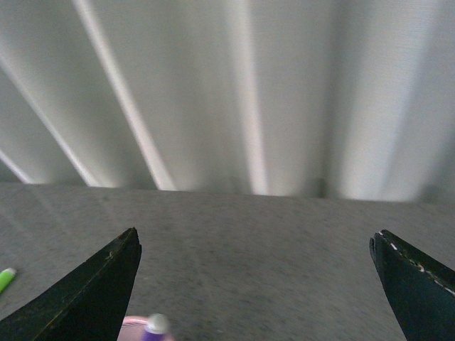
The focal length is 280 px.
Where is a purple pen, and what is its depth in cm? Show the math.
Position in the image: (153, 327)
Edges: (144, 327), (168, 327)
Span in pixels = 168 - 144 = 24 px
Actual span ≈ 1.7 cm
Depth = focal length × actual span / span in pixels = 280 × 1.7 / 24 = 19.8 cm
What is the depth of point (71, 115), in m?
0.408
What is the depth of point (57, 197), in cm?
51.4
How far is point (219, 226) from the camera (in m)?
0.403
